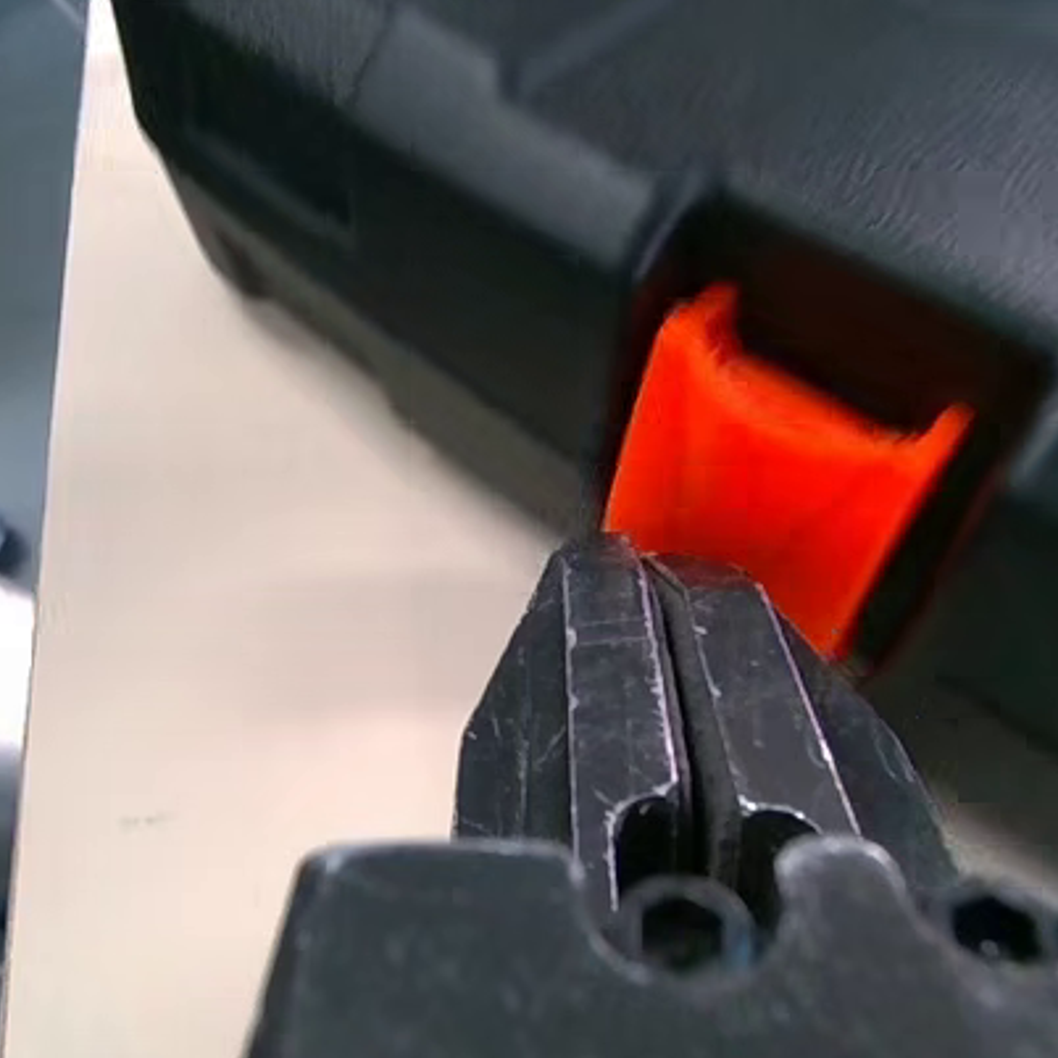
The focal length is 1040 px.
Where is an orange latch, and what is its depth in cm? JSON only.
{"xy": [751, 472], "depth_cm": 10.4}
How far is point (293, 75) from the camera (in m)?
0.125
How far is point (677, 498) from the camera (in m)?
0.108
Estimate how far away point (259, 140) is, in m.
0.138
